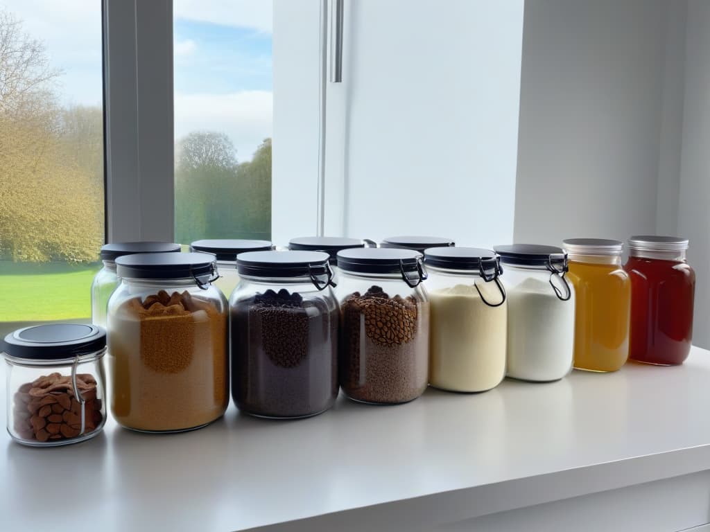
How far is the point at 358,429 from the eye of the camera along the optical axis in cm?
81

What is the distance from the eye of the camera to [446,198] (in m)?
1.67

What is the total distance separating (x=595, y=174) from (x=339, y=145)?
95cm

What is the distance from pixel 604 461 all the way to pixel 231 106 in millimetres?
1530

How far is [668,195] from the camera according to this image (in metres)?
1.57

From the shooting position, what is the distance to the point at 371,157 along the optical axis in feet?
6.59

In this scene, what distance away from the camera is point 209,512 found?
60cm

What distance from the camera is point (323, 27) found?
207cm

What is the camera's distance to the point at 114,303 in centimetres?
78

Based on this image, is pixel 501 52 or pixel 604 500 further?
pixel 501 52

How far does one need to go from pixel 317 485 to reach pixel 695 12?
1.49 metres

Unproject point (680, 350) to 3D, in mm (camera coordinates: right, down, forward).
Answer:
(605, 157, 1143)

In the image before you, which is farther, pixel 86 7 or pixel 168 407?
pixel 86 7

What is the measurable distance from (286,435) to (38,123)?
0.91m

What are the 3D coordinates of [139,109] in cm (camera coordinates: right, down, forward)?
(-47, -34, 134)

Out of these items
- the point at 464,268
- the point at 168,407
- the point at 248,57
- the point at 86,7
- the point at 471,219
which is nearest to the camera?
the point at 168,407

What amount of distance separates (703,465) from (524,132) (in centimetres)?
82

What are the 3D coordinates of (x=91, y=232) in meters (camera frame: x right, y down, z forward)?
(-0.58, -0.07, 1.35)

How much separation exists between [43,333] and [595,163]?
1252 millimetres

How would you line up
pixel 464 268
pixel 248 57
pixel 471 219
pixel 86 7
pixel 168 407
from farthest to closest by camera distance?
pixel 248 57
pixel 471 219
pixel 86 7
pixel 464 268
pixel 168 407

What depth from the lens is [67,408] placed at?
2.39ft

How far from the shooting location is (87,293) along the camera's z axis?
55.7 inches

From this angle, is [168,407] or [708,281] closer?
[168,407]
